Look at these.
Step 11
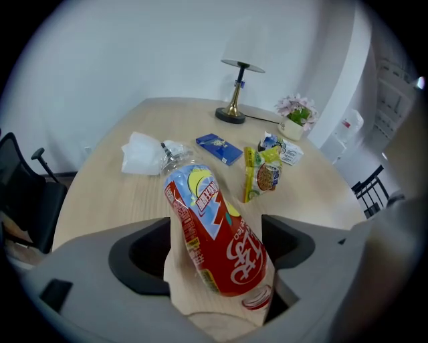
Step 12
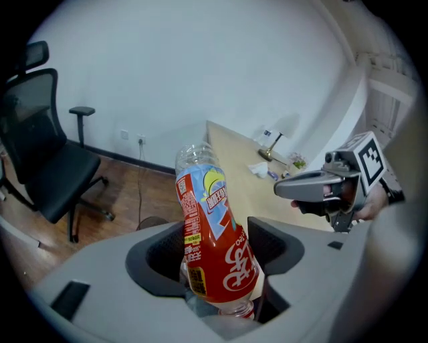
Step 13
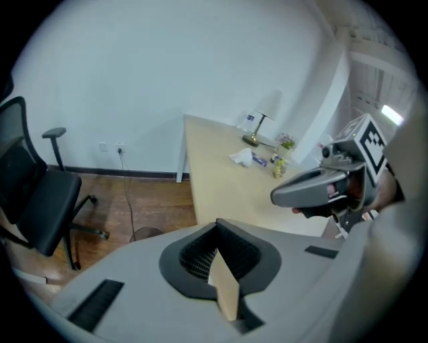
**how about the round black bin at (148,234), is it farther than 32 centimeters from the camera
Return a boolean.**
true

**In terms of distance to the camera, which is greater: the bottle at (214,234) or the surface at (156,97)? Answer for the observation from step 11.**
the surface at (156,97)

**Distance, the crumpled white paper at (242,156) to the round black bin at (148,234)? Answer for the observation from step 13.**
89.2 centimeters

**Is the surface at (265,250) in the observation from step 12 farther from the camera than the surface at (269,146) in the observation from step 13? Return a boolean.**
false

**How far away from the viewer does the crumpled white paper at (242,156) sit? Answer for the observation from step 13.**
34.4 centimeters

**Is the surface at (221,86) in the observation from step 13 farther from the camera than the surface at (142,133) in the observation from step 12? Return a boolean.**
false

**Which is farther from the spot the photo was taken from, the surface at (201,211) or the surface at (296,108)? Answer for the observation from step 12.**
the surface at (296,108)

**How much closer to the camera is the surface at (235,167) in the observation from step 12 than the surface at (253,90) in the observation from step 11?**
18.5 centimeters

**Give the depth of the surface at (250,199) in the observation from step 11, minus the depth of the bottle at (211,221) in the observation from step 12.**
6.6 centimeters

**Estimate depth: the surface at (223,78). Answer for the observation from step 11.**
50.0 centimeters

